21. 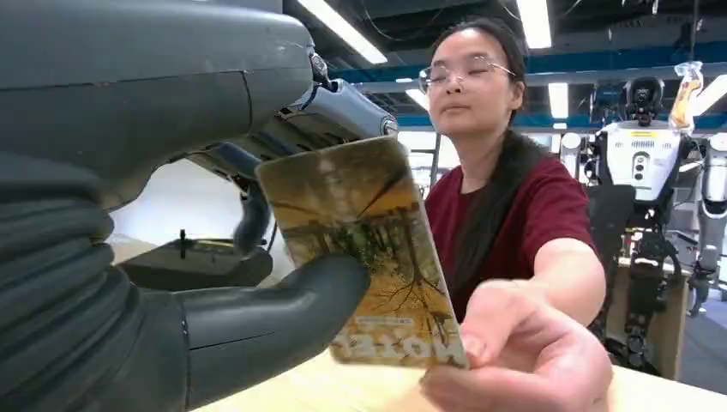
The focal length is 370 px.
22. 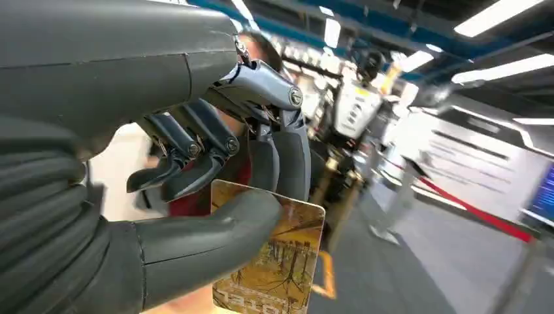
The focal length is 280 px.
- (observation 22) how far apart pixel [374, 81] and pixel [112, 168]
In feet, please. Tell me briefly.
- Straight-line distance, pixel [374, 81] to pixel [112, 168]: 6.2 feet.
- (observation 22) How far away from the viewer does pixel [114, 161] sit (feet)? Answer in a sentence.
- The z-distance from the camera to pixel [114, 161] is 1.5 feet.
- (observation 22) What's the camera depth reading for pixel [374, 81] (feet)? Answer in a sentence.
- The camera depth at pixel [374, 81] is 6.5 feet.
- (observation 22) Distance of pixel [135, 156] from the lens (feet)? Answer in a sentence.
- Along the camera's viewing axis, pixel [135, 156] is 1.7 feet out.
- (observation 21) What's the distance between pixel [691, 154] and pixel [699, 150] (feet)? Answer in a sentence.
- Measured in 3D, the distance from pixel [691, 154] to pixel [699, 150] is 0.1 feet.
